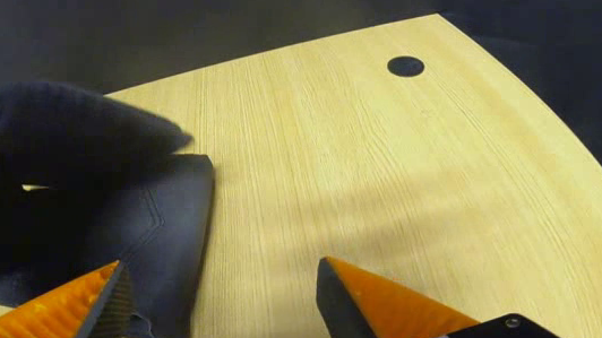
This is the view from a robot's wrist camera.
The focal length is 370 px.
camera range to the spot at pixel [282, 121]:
0.479m.
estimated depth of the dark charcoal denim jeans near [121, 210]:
0.344m.
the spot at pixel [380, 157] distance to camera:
0.410m.
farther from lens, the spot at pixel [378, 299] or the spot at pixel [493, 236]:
The spot at pixel [493, 236].
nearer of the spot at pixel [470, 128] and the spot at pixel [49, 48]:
The spot at pixel [470, 128].
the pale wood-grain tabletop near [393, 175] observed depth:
0.389m.
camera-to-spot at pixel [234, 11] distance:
0.517m.
